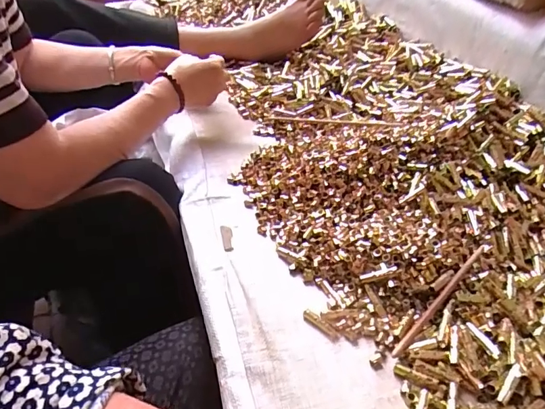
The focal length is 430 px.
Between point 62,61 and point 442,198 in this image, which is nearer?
point 442,198

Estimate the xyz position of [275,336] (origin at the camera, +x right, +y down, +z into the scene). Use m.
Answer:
(0.003, 0.129, 0.423)

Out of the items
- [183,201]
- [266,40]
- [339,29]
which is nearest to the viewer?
[183,201]

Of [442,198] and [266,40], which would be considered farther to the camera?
[266,40]

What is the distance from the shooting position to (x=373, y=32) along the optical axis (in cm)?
105.5

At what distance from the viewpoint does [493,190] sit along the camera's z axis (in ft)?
2.072

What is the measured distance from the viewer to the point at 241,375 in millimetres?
385

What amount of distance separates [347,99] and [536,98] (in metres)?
0.317

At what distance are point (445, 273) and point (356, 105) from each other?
440 mm

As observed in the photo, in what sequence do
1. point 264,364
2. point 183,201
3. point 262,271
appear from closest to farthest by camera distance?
point 264,364 < point 262,271 < point 183,201

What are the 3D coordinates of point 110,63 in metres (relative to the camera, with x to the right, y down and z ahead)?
(-0.289, -0.251, 0.774)

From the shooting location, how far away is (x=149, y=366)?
0.452 metres

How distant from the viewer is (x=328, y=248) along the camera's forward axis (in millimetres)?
508

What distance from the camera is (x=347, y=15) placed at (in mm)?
1195

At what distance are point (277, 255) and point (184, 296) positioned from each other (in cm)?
19.3

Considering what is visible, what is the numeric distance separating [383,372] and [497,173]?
39.3cm

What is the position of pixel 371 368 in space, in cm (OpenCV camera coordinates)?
(9.4, 15.5, 41.1)

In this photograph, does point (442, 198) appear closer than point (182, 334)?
No

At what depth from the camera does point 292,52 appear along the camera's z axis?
1.032 m

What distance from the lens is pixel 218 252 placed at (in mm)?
504

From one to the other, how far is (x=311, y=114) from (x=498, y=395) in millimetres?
542

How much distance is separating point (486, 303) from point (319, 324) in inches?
7.02

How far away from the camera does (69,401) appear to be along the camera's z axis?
29.4 centimetres
